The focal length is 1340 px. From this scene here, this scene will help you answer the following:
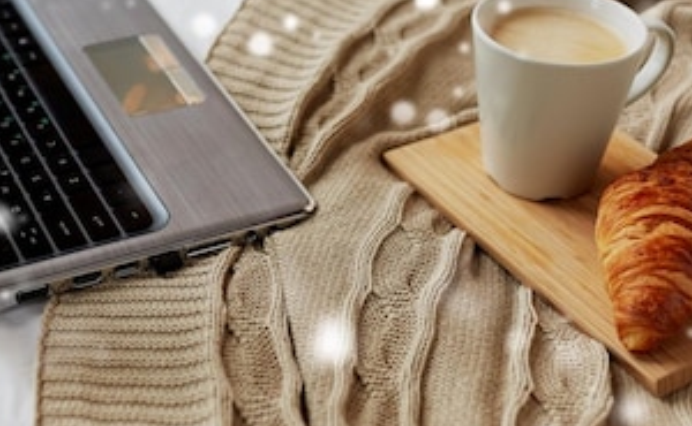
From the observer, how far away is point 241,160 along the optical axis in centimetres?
79

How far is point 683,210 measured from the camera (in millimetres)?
668

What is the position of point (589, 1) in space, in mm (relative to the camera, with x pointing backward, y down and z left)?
(-753, -119, -137)

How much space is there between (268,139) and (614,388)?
0.93 feet

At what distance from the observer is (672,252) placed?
0.65 m

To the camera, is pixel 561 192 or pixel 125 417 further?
pixel 561 192

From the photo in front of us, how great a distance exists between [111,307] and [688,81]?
41 cm

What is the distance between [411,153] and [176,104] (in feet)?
0.50

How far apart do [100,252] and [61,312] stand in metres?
0.04

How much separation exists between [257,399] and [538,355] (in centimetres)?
14

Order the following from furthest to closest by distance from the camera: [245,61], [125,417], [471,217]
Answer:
[245,61] → [471,217] → [125,417]

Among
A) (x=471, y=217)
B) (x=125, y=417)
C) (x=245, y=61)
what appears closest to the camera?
(x=125, y=417)

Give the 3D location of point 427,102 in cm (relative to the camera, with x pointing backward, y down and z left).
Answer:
(-87, -7, -5)

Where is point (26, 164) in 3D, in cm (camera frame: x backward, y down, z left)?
(-76, -3, 18)

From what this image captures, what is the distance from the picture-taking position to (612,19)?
75 cm

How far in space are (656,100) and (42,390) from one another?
0.44 metres

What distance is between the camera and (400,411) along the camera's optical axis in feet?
2.07

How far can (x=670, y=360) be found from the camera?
646mm

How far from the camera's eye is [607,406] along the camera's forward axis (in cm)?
62

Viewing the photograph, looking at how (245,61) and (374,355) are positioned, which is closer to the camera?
(374,355)

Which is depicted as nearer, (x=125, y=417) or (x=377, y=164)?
(x=125, y=417)

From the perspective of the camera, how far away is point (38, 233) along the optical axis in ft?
2.32

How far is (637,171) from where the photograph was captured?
711 millimetres
